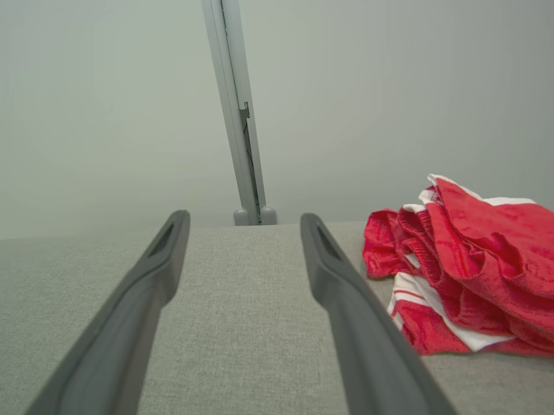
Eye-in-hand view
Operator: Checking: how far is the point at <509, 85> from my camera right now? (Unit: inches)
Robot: 22.3 in
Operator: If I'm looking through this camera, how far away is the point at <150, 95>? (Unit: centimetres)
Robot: 61.9 cm
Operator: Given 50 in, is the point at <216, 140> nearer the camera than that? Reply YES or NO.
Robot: YES
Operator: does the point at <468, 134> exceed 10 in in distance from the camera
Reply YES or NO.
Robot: YES
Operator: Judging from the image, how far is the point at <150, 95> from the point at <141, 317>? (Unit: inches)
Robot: 26.6 in
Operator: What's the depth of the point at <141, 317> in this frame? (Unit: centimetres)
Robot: 6.2 cm
